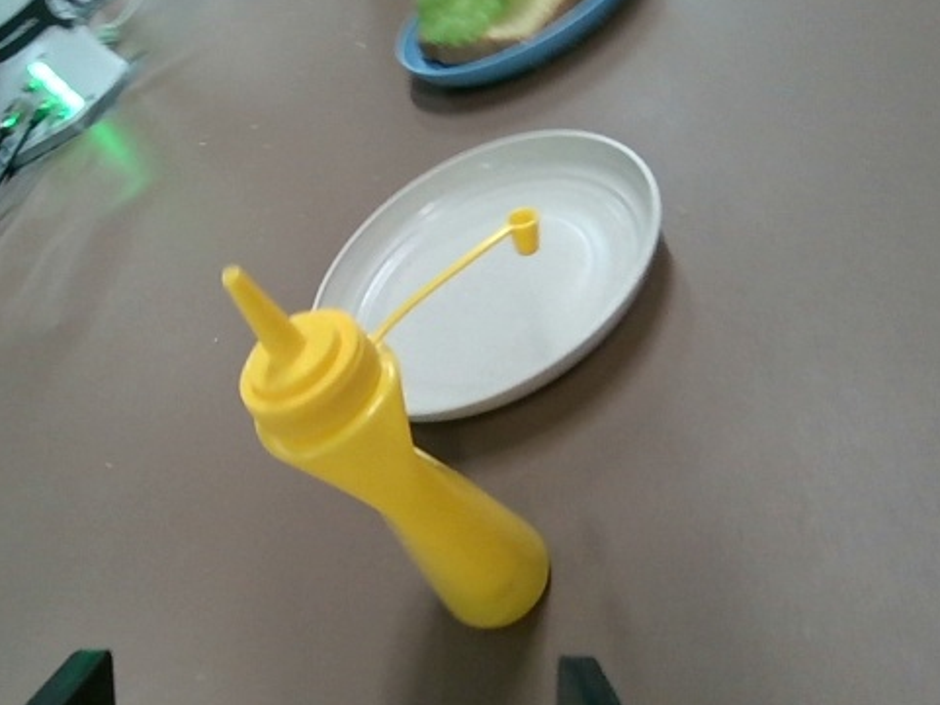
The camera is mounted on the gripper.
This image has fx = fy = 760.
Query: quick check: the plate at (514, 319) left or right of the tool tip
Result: right
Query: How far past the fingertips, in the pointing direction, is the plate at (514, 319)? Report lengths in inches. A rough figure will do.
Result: 9 in
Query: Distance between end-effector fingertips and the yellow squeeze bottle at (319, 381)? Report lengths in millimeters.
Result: 70 mm
